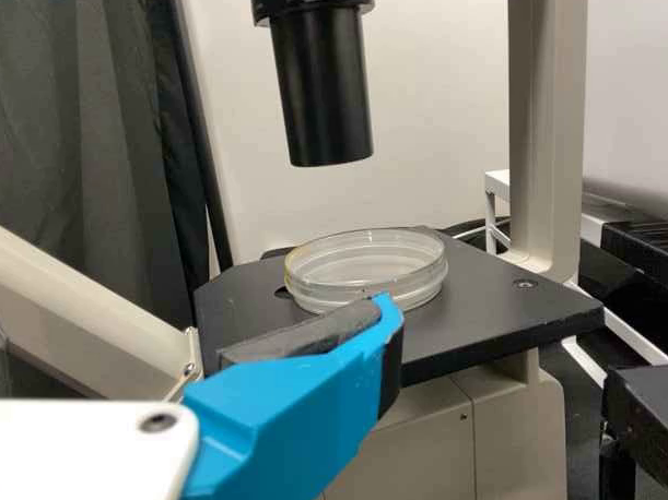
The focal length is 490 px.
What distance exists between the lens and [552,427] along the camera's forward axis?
30.4 centimetres

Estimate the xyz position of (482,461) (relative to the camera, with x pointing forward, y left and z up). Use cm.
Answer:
(30.2, -8.9, -12.7)

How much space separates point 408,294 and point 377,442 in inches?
3.42

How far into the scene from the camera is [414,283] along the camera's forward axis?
278 mm

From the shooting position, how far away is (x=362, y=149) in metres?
0.254

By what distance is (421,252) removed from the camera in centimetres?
31.2

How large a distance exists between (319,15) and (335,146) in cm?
6.0

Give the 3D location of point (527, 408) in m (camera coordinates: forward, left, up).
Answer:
(0.297, -0.114, -0.094)

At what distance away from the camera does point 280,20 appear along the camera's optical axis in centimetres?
23.0

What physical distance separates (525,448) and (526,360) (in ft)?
0.193

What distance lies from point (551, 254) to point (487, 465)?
5.30 inches

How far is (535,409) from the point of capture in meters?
0.298

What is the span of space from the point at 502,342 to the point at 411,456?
0.097 metres

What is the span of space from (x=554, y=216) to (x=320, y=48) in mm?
175

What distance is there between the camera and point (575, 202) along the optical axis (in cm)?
30.6

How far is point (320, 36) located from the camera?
22.8 centimetres

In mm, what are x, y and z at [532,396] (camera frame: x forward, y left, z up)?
(295, -117, -87)

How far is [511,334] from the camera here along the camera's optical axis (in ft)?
0.791
